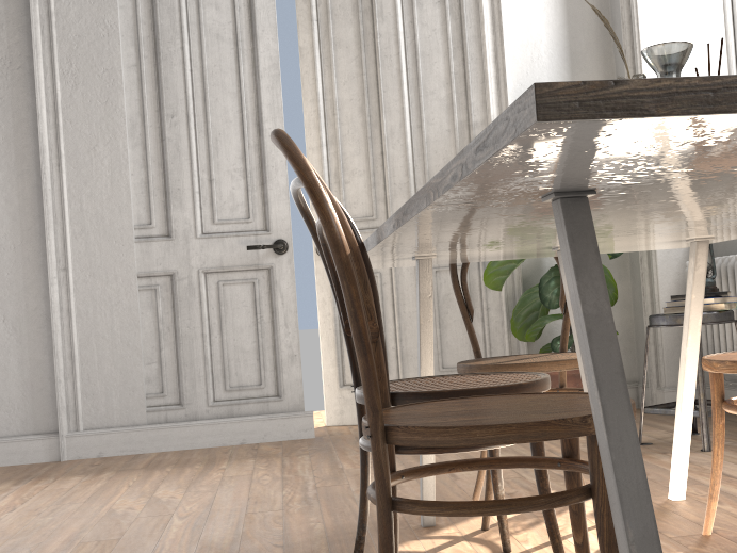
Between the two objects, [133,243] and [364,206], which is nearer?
[133,243]

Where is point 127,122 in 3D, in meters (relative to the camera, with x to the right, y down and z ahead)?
(-1.22, -0.78, 4.87)

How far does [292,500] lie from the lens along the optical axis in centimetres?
321

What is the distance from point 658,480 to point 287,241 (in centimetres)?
245

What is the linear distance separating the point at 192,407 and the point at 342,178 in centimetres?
149

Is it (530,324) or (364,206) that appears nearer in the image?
(530,324)

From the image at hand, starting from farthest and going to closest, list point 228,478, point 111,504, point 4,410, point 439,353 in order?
point 439,353 → point 4,410 → point 228,478 → point 111,504

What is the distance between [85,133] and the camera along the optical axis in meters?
4.81

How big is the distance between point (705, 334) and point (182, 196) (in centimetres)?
266

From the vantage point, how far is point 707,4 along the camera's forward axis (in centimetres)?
476

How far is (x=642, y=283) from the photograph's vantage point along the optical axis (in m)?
4.77

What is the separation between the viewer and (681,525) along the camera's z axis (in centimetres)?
243

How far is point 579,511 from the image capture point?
5.35 feet

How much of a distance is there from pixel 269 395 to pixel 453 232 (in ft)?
10.9

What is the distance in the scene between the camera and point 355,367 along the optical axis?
86.6 inches

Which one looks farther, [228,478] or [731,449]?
[228,478]

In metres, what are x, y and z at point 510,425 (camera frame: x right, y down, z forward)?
(0.20, 0.21, 1.29)

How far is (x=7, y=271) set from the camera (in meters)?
4.74

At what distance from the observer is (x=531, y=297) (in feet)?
15.6

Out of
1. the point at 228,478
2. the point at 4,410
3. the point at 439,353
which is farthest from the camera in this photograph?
the point at 439,353

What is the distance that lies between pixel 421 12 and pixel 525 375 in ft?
11.2

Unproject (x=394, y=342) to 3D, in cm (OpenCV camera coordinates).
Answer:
(14, 36, 517)

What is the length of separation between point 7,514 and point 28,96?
2.26 meters
